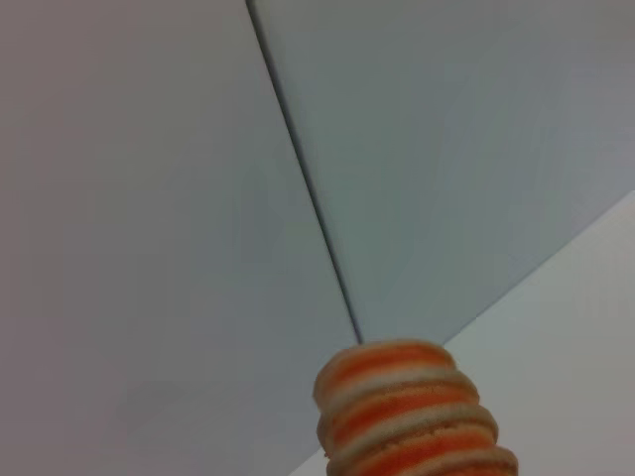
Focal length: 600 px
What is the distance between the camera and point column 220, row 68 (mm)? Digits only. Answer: 256
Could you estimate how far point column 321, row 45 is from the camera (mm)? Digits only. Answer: 273
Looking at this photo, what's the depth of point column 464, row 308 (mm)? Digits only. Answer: 475
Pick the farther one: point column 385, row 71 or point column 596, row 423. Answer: point column 596, row 423
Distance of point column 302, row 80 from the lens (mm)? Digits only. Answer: 278
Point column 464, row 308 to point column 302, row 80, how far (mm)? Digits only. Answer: 266
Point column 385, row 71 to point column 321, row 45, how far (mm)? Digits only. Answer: 41
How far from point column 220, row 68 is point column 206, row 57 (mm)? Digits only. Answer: 8
